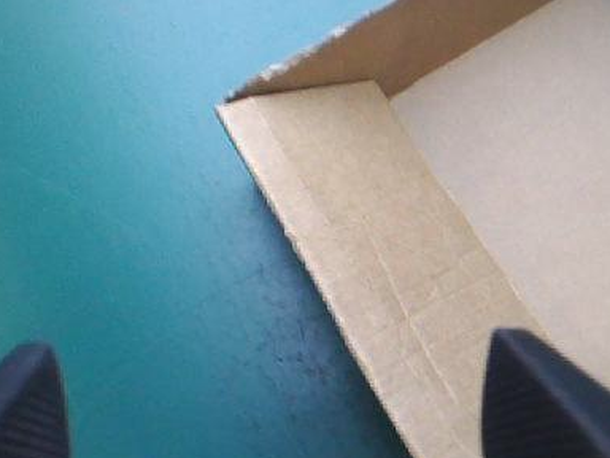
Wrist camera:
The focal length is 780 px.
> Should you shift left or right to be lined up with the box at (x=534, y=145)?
right
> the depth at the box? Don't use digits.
three hundred ninety millimetres
